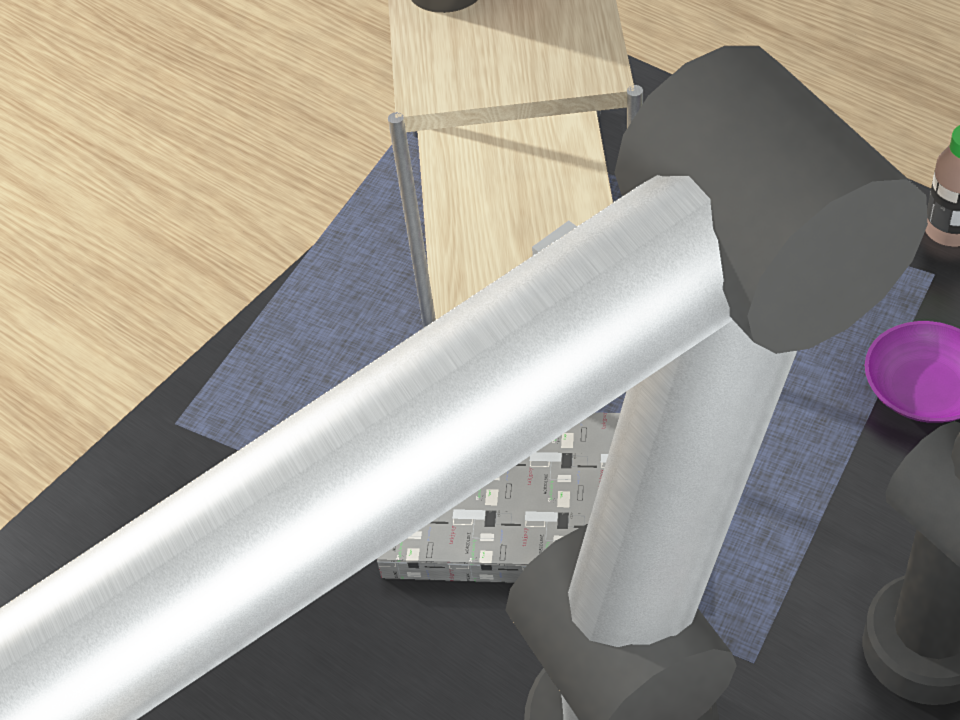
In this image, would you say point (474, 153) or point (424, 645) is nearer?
point (424, 645)

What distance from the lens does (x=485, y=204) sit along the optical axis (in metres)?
1.389

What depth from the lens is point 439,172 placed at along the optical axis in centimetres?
141.9

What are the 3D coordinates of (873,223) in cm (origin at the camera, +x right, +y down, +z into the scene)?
(17.2, -6.0, 69.1)

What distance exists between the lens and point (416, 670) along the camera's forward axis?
3.696ft

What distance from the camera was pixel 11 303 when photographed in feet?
8.783

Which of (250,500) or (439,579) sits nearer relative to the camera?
(250,500)

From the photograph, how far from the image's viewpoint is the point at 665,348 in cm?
70.6

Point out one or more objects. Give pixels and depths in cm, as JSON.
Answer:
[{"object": "bowl", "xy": [917, 370], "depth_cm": 125.1}]

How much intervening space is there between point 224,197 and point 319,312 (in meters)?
1.504

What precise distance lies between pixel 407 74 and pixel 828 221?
1.657 feet

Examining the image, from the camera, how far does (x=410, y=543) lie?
116.4 cm

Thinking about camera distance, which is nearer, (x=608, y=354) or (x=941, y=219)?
(x=608, y=354)

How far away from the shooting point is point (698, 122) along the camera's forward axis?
708mm

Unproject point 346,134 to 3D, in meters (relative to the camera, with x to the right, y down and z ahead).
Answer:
(-0.242, -0.409, 2.872)

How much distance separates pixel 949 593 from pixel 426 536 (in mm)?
376

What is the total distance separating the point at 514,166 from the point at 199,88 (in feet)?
5.574

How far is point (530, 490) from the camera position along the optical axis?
1184mm
